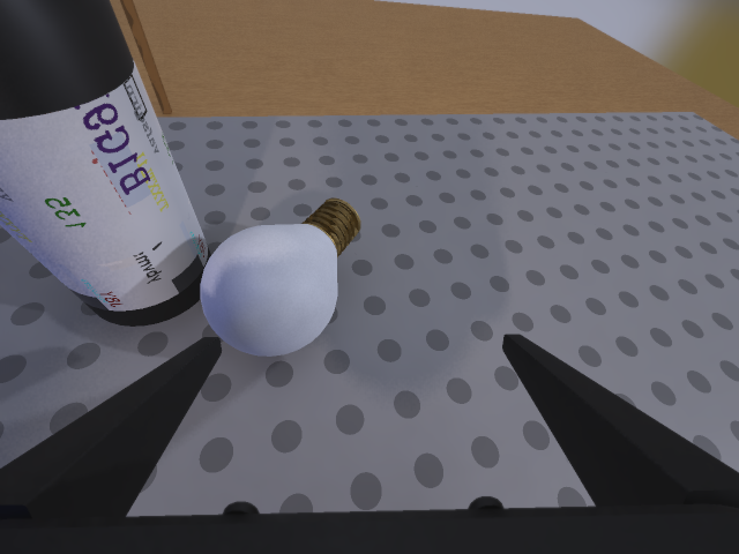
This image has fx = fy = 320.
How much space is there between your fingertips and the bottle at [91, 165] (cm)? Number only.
10.3
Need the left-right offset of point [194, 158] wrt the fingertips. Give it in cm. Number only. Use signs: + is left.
+12.5
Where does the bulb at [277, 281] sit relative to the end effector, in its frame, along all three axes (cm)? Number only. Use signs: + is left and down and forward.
(+3.2, -2.2, +0.8)
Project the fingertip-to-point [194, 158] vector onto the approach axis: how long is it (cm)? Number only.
15.4
